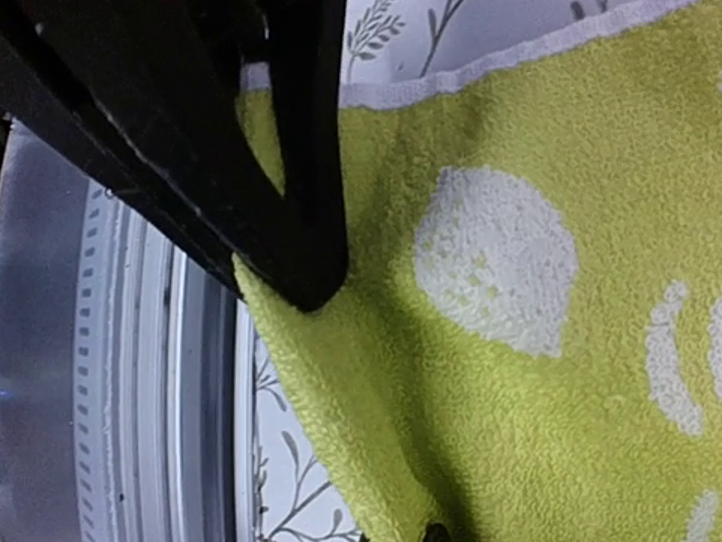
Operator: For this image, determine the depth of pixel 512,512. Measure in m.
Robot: around 0.085 m
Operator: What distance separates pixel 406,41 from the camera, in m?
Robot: around 0.135 m
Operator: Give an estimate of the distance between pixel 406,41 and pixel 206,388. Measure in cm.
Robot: around 14.6 cm
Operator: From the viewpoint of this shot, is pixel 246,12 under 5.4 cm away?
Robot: nope
